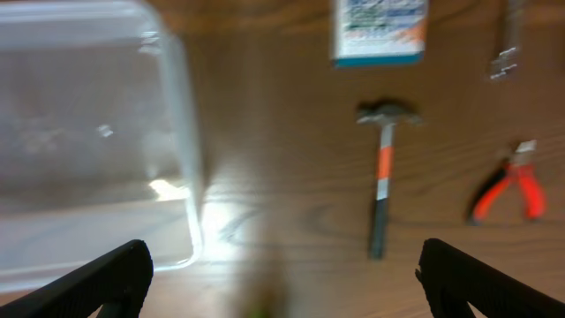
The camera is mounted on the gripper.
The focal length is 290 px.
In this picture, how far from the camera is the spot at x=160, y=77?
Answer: Approx. 267 millimeters
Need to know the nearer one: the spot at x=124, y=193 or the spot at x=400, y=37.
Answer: The spot at x=400, y=37
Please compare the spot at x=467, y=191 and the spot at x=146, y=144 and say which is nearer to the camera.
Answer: The spot at x=146, y=144
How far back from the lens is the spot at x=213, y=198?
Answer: Approx. 308 millimeters
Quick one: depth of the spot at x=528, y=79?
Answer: Approx. 298 millimeters
